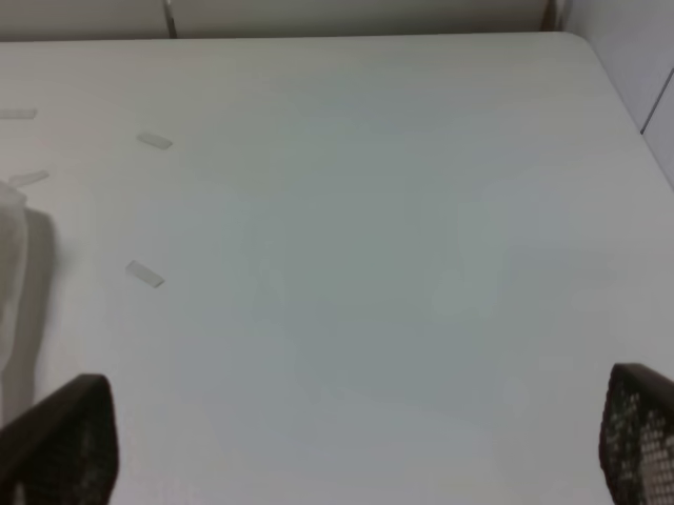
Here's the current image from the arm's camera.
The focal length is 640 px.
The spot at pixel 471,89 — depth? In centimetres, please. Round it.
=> 62cm
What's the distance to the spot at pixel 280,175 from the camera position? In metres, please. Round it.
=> 0.53m
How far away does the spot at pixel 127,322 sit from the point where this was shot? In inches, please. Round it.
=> 17in
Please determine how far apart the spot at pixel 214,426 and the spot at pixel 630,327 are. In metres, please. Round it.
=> 0.28m
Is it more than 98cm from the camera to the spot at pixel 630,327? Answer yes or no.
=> No
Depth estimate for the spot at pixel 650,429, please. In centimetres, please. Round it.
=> 11cm
